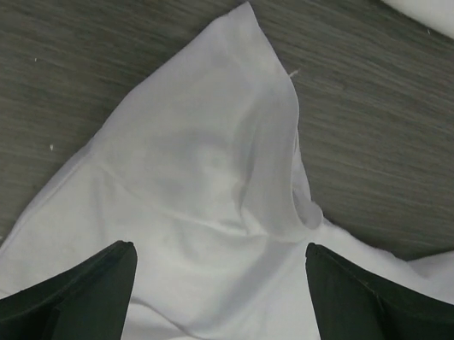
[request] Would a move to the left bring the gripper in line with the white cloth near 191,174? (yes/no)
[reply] Yes
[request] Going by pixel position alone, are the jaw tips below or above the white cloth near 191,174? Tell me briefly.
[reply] The jaw tips appear below the white cloth near 191,174 in the picture.
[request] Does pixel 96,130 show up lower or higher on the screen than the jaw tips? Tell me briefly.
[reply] In the picture, pixel 96,130 appears higher than the jaw tips.
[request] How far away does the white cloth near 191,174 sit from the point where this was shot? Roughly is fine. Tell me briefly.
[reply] It's roughly 24 cm from the lens.
